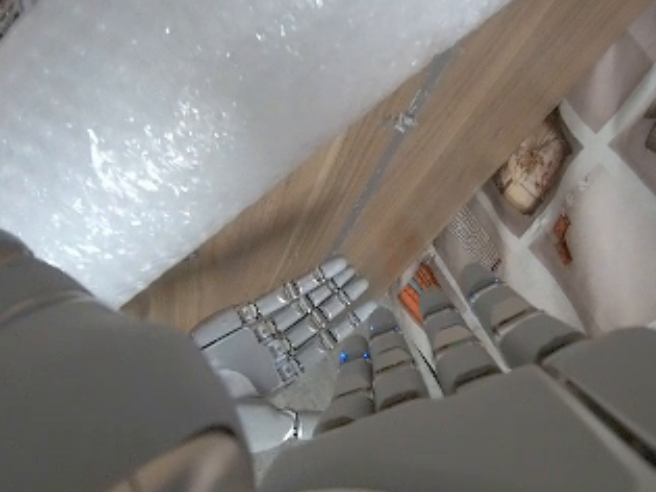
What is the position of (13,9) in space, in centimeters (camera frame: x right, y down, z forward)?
(-11.7, -8.0, 18.2)

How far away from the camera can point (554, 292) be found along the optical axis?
68.9cm

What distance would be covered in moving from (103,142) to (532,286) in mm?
688

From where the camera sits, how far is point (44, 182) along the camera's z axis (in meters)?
0.19

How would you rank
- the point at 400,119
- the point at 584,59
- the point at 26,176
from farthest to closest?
the point at 584,59
the point at 400,119
the point at 26,176

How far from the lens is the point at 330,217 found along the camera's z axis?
22.57 inches

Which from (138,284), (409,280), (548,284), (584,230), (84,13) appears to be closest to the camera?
(84,13)

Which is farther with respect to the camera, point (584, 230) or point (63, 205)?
point (584, 230)

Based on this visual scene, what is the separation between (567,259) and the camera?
2.154ft

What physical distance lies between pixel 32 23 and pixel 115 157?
0.05 metres

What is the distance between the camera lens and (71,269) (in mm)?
208

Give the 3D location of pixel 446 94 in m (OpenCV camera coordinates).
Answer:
(0.117, -0.134, 0.463)

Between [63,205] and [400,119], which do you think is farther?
[400,119]

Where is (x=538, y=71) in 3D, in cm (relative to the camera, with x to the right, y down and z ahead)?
(22.8, -17.1, 51.0)

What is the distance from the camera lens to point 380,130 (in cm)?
45.8

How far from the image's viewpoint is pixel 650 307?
1.869ft

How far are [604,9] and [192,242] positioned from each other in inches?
18.26

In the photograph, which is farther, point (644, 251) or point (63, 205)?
point (644, 251)

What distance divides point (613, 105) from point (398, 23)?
500mm

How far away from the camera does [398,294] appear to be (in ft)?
3.46

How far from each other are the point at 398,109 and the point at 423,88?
0.092 feet

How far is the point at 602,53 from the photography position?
21.55 inches

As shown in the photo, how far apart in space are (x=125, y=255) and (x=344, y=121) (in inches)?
4.46
